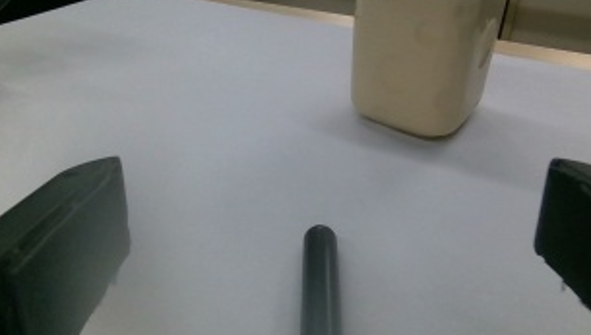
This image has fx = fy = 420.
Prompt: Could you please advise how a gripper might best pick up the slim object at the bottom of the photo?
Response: Close the jaws gently across its sides.

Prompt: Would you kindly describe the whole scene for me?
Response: A pale, smooth surface fills most of the view, with a dark, round-ended rod at the bottom centre. A cream container with rounded corners stands farther back, towards the right. Dark gripper fingers appear at the left and right edges.

Prompt: Which of the dark cylindrical pen @ x=322, y=299 or point x=111, y=184 is the shorter distance from the camera? Return JSON.
Response: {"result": "point x=111, y=184"}

Prompt: the depth at point x=374, y=256 in millimeters? A rough figure will do. Return JSON.
Response: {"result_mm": 212}

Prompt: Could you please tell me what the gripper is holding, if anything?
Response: Nothing; its fingers are open.

Prompt: Distance of point x=442, y=4 from camera < 100 millimeters? Return JSON.
Response: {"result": false}

